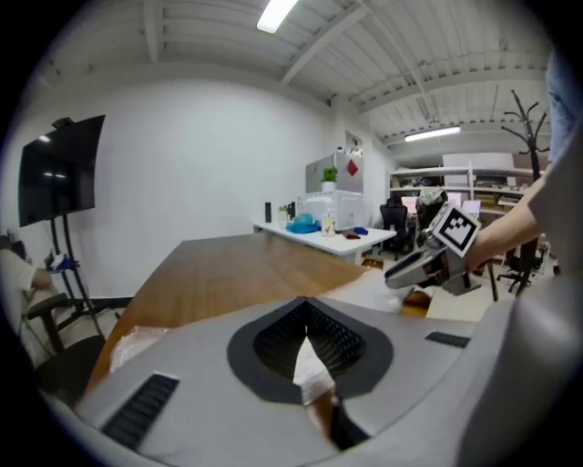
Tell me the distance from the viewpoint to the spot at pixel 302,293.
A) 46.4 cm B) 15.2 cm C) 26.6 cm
C
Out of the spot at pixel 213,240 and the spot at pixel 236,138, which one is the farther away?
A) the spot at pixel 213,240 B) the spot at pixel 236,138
B
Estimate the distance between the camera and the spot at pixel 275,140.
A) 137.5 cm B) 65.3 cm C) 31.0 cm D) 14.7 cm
A
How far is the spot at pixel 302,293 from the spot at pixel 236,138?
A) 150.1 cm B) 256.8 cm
A
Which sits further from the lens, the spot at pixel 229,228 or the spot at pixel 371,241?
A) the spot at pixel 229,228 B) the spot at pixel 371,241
A
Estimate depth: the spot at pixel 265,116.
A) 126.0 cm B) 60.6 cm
A
